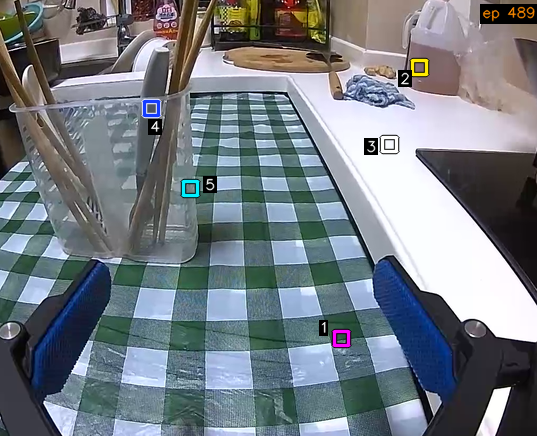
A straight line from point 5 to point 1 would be 16.7 centimeters long.
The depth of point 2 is 62.4 centimeters.
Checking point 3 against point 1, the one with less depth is point 1.
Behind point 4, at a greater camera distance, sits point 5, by 6.0 centimeters.
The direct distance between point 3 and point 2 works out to 39.6 centimeters.
